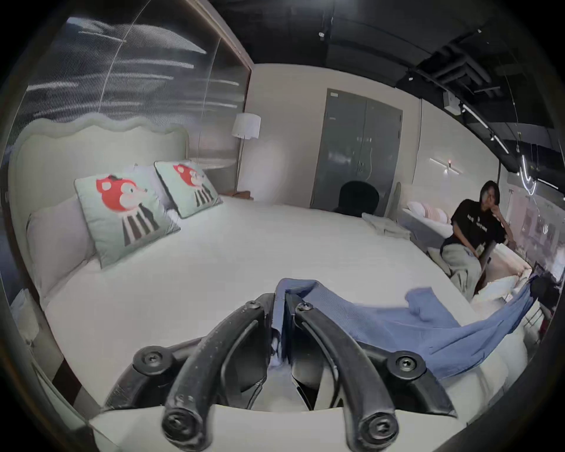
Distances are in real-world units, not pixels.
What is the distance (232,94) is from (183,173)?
1.99 metres

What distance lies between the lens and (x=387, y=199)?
2.73m

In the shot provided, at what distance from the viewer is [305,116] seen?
7.958 ft

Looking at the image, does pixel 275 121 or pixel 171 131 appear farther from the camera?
pixel 275 121

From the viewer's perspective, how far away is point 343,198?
1.95 meters

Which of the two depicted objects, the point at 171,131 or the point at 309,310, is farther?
the point at 171,131

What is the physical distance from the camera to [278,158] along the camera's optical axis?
273.1 cm

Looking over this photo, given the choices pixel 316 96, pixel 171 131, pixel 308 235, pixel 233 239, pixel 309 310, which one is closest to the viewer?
pixel 309 310

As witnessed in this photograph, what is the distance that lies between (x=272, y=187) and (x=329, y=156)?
3.720 feet

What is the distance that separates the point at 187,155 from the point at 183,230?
3.328ft

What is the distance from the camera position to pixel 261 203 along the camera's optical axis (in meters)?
1.32

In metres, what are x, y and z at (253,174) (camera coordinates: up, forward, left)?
(0.916, 2.874, 0.527)

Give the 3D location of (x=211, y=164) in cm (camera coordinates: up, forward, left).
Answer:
(79.6, 194.9, 92.2)

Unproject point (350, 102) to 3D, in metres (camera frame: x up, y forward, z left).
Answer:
(2.129, 2.231, -1.165)

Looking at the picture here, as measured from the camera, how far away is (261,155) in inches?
107.99

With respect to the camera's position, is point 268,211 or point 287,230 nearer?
point 287,230

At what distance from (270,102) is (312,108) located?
2.414 ft

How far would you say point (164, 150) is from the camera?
1024 millimetres

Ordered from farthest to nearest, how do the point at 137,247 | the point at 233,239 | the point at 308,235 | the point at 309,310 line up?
the point at 308,235, the point at 233,239, the point at 137,247, the point at 309,310

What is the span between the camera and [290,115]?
2451mm

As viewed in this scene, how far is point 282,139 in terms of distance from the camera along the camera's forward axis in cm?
261.3

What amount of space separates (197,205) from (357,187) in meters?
1.79

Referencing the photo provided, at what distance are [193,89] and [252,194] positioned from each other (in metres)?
2.03
